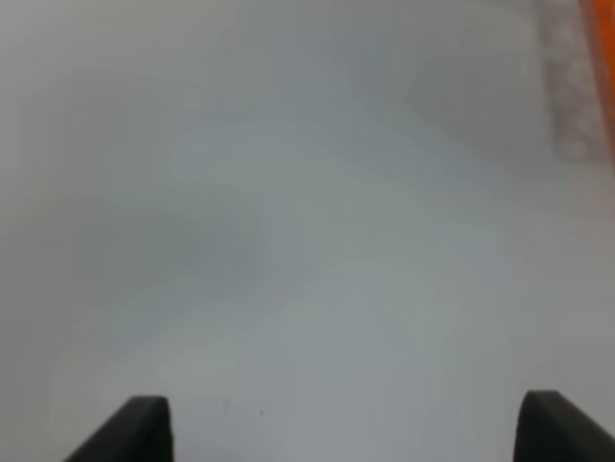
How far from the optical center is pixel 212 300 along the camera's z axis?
0.393 m

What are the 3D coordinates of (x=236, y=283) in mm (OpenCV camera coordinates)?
(-36, 27, 399)

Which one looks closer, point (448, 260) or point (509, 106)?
point (448, 260)

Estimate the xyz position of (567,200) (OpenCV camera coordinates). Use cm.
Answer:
(14.7, -1.7, 44.0)

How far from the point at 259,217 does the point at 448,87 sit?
15.0 cm

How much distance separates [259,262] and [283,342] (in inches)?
1.85

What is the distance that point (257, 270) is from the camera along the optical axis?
1.326ft

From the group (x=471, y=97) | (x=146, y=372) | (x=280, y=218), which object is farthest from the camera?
(x=471, y=97)

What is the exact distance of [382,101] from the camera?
0.472m

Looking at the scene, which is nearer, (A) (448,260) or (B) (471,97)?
(A) (448,260)

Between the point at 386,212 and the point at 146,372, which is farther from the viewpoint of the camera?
the point at 386,212

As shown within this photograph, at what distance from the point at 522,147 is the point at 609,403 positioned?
6.19 inches

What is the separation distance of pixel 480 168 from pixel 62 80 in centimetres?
24.7

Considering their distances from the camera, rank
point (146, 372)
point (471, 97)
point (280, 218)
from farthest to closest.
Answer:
1. point (471, 97)
2. point (280, 218)
3. point (146, 372)

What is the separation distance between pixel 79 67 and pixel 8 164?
0.078 metres

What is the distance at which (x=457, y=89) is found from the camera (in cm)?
48.1

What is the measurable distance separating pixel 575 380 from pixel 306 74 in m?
0.236

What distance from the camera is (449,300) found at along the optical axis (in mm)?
401

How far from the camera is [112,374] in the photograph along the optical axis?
14.54 inches

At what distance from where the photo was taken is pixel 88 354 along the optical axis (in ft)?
1.228

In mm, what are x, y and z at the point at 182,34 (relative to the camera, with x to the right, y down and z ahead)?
(-77, -121, 491)

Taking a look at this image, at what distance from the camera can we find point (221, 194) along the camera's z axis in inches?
16.86

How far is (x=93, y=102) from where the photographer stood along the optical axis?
45.8 centimetres
